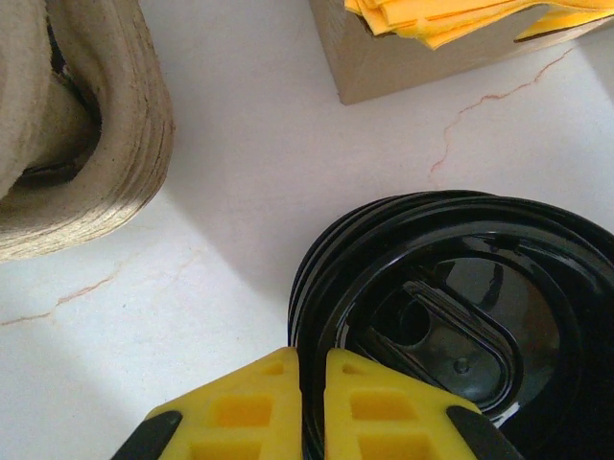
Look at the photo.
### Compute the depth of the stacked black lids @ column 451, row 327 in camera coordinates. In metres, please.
0.106

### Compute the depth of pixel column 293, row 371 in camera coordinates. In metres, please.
0.078

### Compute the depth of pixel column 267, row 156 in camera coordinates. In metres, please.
0.167

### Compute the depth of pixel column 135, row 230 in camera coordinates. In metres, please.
0.164

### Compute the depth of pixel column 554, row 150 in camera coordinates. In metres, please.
0.172

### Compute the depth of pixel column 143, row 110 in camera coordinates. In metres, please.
0.104

